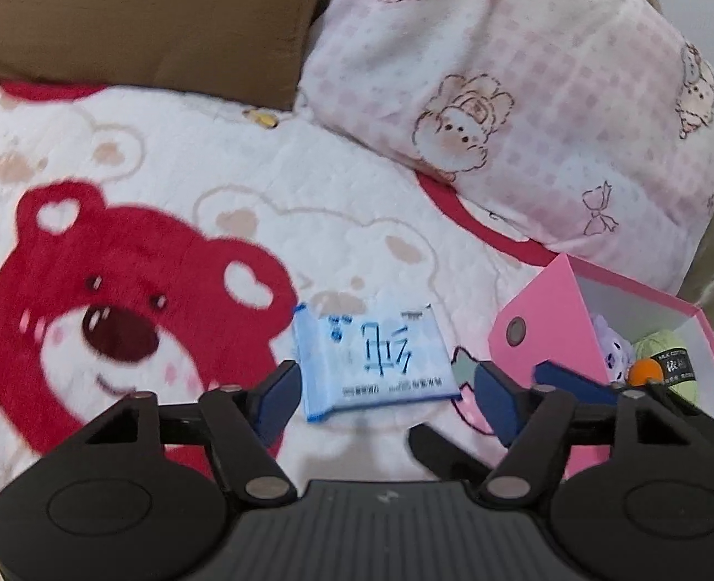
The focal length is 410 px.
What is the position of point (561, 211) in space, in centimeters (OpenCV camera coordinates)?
(25.1, -9.6, 45.6)

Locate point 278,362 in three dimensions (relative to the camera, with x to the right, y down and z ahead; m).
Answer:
(-0.053, 0.049, 0.273)

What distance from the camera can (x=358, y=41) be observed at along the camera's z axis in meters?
0.375

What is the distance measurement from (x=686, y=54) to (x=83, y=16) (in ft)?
2.375

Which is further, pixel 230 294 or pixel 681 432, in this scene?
pixel 230 294

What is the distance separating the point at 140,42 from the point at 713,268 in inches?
41.93

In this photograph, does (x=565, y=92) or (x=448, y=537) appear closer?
(x=448, y=537)

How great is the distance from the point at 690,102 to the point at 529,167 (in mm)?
282

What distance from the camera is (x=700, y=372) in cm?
35.7

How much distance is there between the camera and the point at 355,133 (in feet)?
1.412

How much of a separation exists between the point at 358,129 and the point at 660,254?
0.447 metres

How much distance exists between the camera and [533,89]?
395mm

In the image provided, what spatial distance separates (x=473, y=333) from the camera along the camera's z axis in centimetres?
35.8

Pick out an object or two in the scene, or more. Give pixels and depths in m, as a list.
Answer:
- bear-print blanket [122,240]: 0.266 m
- pink box [545,318]: 0.293 m

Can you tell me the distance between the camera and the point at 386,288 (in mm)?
348

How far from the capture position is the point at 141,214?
285mm

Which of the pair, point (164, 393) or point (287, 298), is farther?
point (287, 298)

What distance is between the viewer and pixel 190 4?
0.307 metres
